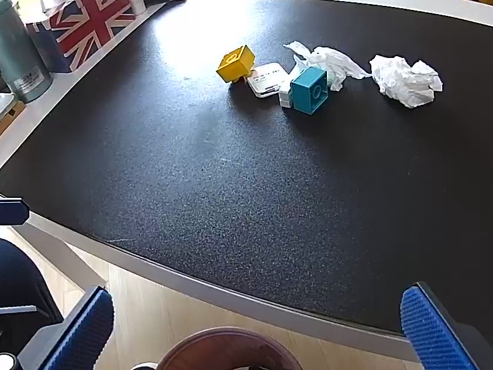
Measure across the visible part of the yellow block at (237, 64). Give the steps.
True size ≈ 4.3 cm
Opposite edges: (218, 75), (254, 55)
Size in the image = √((254 − 218)² + (75 − 55)²) = 41 px
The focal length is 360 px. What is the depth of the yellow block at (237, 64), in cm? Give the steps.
Distance = focal length × true size / size in the image = 360 × 4.3 / 41 = 37.8 cm
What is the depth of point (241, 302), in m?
0.23
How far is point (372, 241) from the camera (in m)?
0.23
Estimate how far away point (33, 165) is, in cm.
34.7
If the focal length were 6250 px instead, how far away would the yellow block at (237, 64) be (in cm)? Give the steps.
Distance = focal length × true size / size in the image = 6250 × 4.3 / 41 = 655.5 cm
